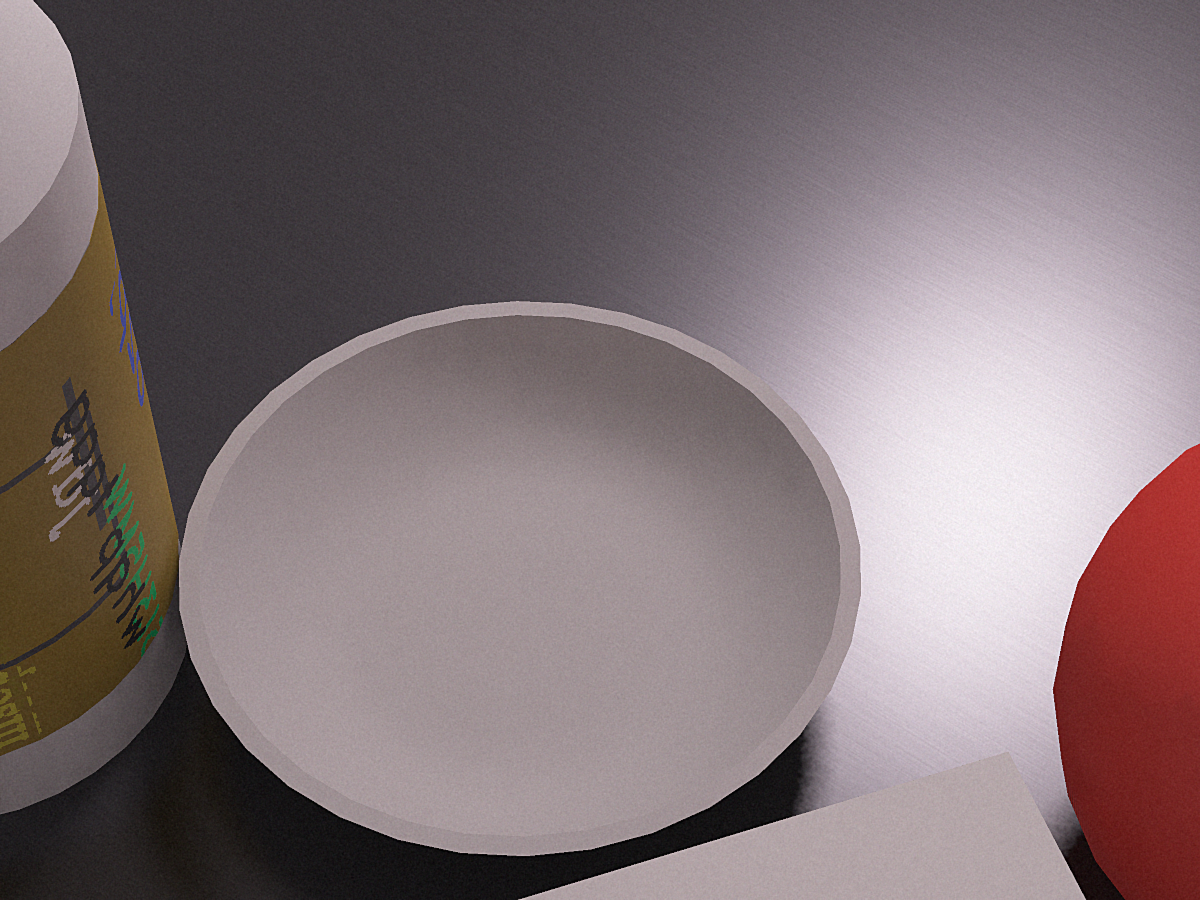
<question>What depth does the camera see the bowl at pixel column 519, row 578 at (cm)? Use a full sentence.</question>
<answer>The bowl at pixel column 519, row 578 has a depth from the camera of 36.5cm.</answer>
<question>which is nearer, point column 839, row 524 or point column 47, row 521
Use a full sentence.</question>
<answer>When point column 839, row 524 and point column 47, row 521 are compared by distance to the camera, the closer is point column 47, row 521.</answer>
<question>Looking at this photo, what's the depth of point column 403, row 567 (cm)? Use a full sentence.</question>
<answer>Looking through the camera, point column 403, row 567 is about 36.6cm away.</answer>
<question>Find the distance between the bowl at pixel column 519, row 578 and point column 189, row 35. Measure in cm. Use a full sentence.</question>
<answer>The bowl at pixel column 519, row 578 and point column 189, row 35 are 14.5cm apart.</answer>
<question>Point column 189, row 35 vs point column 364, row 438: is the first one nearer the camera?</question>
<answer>no</answer>
